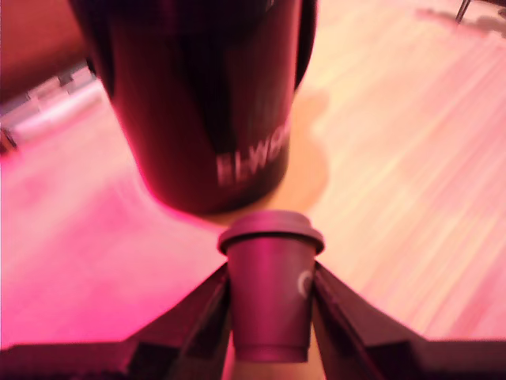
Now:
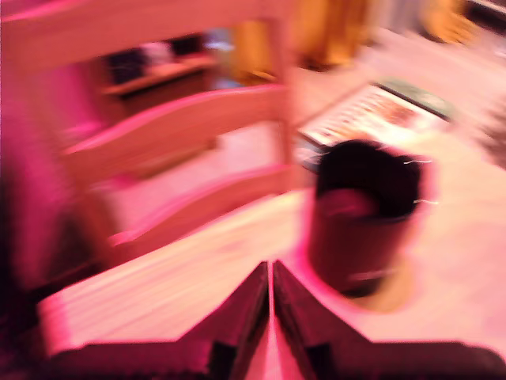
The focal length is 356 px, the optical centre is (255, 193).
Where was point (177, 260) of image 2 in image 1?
out of view
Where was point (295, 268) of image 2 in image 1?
[135, 194]
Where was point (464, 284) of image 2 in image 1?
[388, 157]
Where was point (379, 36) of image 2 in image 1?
out of view
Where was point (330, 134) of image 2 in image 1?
hidden
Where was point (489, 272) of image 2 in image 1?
[418, 135]
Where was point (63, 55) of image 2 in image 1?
out of view
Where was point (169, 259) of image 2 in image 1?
out of view
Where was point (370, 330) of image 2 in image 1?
hidden
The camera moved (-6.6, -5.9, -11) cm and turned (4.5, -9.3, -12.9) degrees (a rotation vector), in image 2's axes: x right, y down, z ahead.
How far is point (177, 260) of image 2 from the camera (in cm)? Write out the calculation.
Match in image 1: out of view, so can't triangulate
Estimated depth ≈ 30.9 cm
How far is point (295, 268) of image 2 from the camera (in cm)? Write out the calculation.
Match in image 1: (135, 194)
Lens distortion: small
With the camera's turn undone = (135, 194) rotated by (-4.5, 9.3, 12.9) degrees = (196, 202)
Parallax in x = 196 - 295 = -99 px
Pixels from centre = 196 - 255 = -59 px
Depth = (focal length × move right - pixels from centre × move ahead) / parallax = (356 × (-6.6) - (-59) × (-11)) / (-99) = (-2349.6 - 649) / (-99) = -2998.6 / (-99) = 30.3 cm
